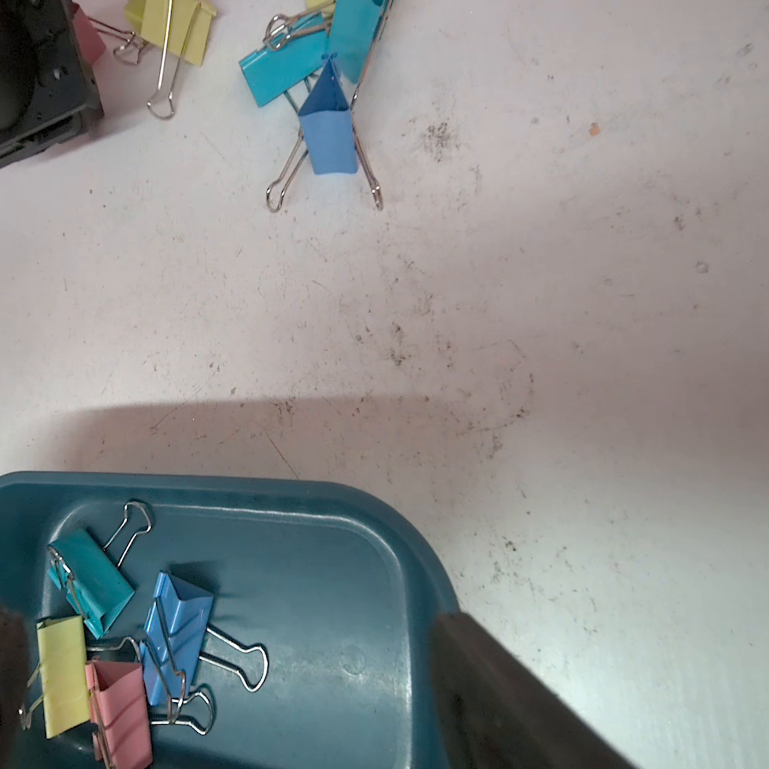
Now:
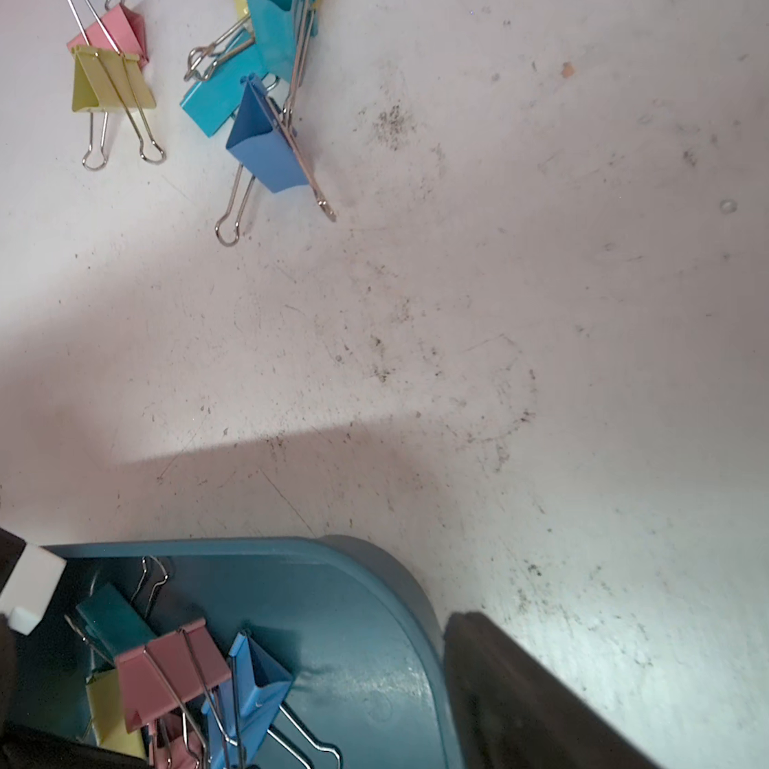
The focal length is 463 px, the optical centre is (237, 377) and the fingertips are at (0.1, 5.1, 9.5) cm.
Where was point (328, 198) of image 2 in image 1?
[380, 187]
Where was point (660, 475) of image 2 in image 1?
[624, 476]
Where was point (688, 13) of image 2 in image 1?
[692, 108]
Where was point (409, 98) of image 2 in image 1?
[457, 119]
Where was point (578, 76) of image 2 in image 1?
[602, 137]
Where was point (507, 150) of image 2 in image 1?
[536, 184]
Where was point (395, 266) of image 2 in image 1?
[424, 263]
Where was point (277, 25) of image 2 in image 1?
[362, 16]
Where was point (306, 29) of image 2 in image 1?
[378, 31]
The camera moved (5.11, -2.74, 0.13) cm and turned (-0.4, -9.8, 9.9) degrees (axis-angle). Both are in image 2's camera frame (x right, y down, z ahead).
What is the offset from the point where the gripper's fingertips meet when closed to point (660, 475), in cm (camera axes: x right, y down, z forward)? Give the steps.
Match in image 1: (624, 476)
Lens distortion: small
Without the rotation = (624, 476) rotated by (0.4, 9.8, -9.9) degrees = (796, 403)
Parallax in x = 796 - 660 = 136 px
Pixels from centre = 796 - 237 = 559 px
Depth = (focal length × move right - pixels from centre × move ahead) / parallax = (463 × 5.11 - 559 × 0.13) / 136 = (2365.93 - 72.67) / 136 = 2293.26 / 136 = 16.9 cm
Right of the camera ≈ 15.5 cm
Down from the camera ≈ 3.3 cm
Offset = (right, down, depth) - fingertips = (15.5, 3.3, 16.9) - (0.1, 5.1, 9.5) = (15.4, -1.8, 7.4) cm
Between the fingers? no
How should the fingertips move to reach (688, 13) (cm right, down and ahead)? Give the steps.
Match in image 1: (692, 108)
Lens distortion: small
Without the rotation = (692, 108) rotated by (0.4, 9.8, -9.9) degrees = (812, -51)
Parallax in x = 812 - 688 = 124 px
Pixels from centre = 812 - 237 = 575 px
Depth = (focal length × move right - pixels from centre × move ahead) / parallax = (463 × 5.11 - 575 × 0.13) / 124 = (2365.93 - 74.75) / 124 = 2291.18 / 124 = 18.5 cm
Right of the camera ≈ 18.2 cm
Down from the camera ≈ -13.6 cm
Offset = (right, down, depth) - fingertips = (18.2, -13.6, 18.5) - (0.1, 5.1, 9.5) = (18.1, -18.7, 9.0) cm
Between the fingers? no
